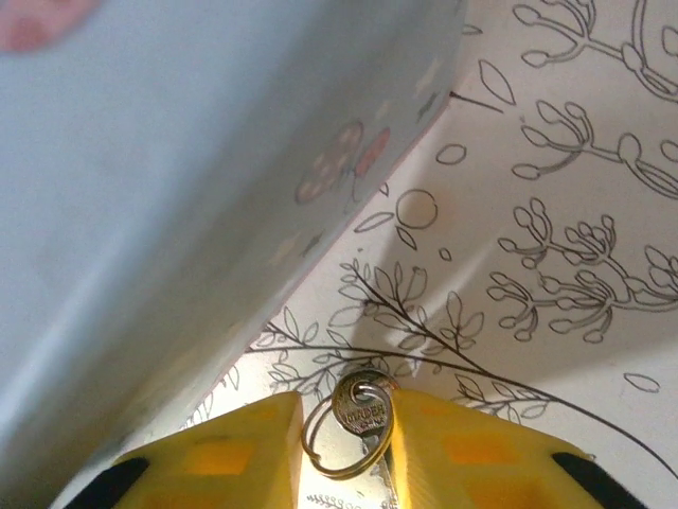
camera depth of the key near <363, 408> (centimetres): 9.7
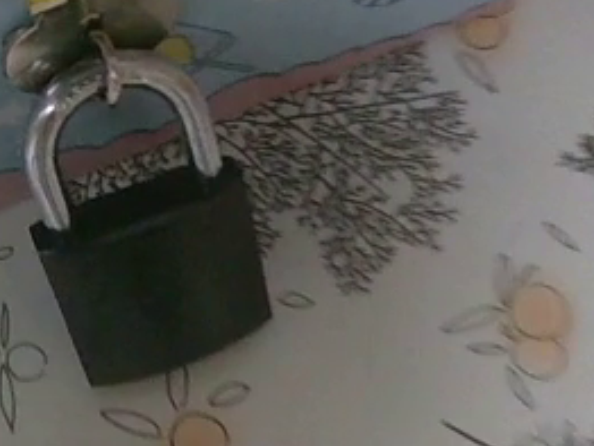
camera depth of the padlock near <150, 261> (centimetres): 12.7
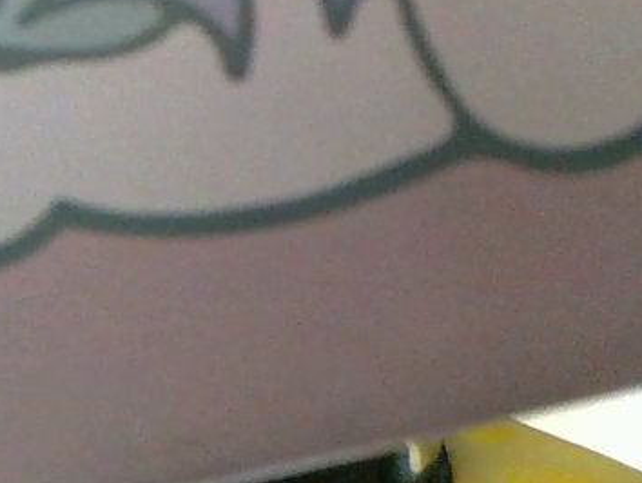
camera depth of the spot at pixel <278, 349> (centimetres): 4.3
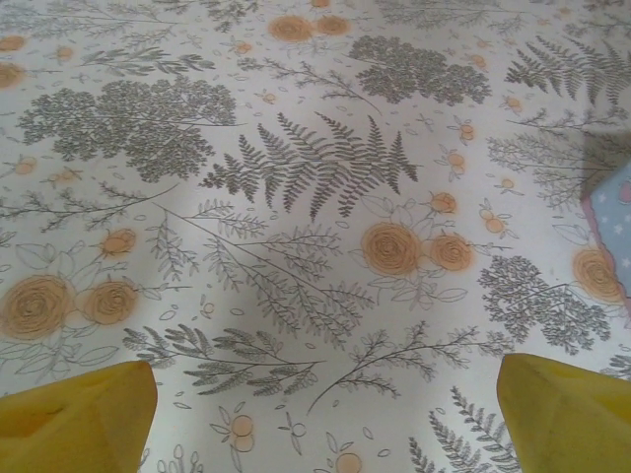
camera depth of the tin near <613, 222> (centimetres): 26.8
